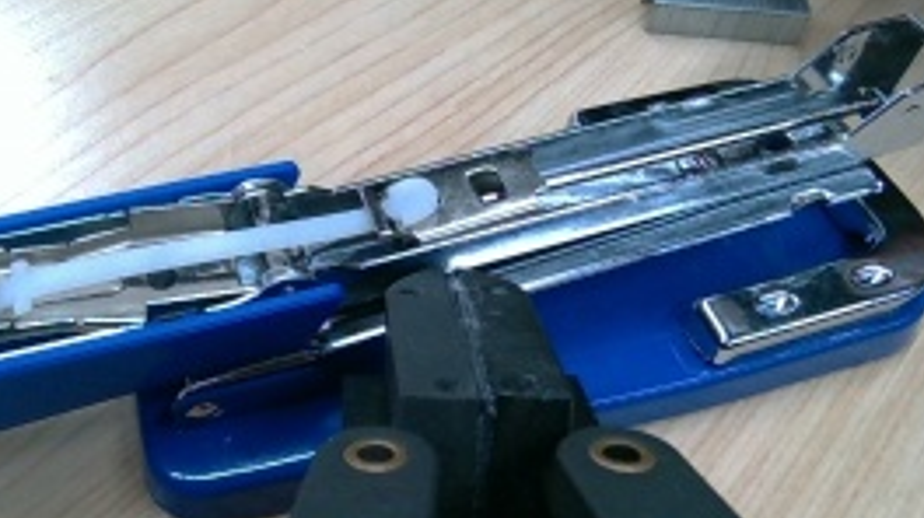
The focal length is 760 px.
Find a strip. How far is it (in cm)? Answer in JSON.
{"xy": [726, 8], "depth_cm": 17.3}
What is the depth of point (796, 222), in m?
0.125
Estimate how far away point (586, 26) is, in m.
0.180
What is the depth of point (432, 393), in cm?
7.3
